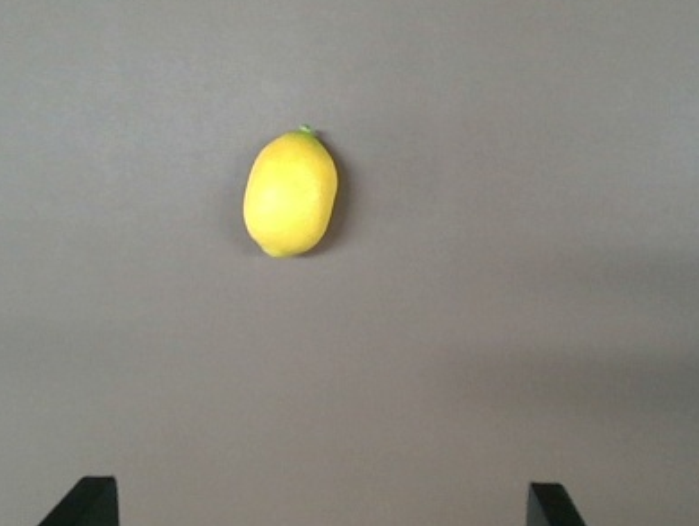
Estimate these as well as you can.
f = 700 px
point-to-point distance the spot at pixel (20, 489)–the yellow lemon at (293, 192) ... 34.4 cm
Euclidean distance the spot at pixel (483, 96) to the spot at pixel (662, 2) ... 14.0 cm
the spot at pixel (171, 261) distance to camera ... 53.9 cm
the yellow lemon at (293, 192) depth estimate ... 46.8 cm
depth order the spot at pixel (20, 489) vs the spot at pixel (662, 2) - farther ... the spot at pixel (20, 489)
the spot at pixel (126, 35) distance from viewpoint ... 52.2 cm
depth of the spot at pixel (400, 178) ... 51.3 cm
